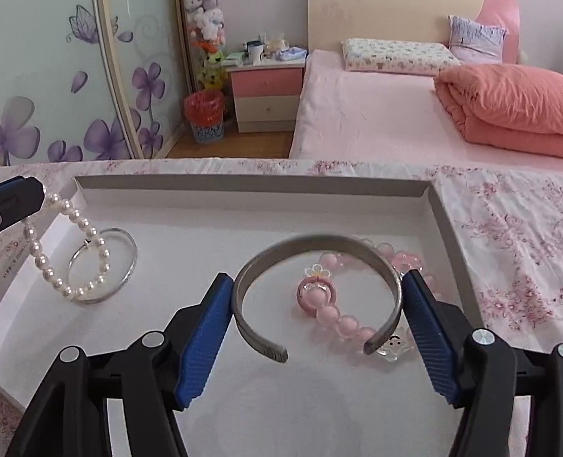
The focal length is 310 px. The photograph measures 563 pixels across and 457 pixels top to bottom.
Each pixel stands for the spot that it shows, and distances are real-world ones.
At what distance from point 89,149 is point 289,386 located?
1.436 meters

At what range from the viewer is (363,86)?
1.283 m

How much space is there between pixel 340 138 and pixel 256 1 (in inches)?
55.87

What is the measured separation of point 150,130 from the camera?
1659 millimetres

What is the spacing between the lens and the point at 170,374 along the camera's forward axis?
0.071m

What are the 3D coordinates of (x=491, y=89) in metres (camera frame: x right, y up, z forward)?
(0.666, 0.438, 0.753)

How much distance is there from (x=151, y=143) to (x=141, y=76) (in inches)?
15.77

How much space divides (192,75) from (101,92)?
97.1cm

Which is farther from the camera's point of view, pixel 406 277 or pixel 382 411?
pixel 382 411

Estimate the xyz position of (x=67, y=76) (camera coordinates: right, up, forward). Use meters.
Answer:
(-0.929, 0.595, 0.958)

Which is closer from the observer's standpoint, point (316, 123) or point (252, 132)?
point (316, 123)

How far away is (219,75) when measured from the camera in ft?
5.948

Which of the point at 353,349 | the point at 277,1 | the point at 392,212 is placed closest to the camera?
the point at 353,349

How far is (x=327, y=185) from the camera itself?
0.750ft

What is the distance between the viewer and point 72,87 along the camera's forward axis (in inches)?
39.43

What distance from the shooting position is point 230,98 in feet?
6.259

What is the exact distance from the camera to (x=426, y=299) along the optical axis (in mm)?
91

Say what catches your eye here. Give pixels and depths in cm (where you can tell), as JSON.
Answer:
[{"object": "pearl bracelet", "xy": [68, 258]}, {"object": "grey cuff bangle", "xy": [315, 246]}, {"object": "white tray", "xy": [264, 185], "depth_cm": 23.6}, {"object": "silver bangle", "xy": [118, 268]}]
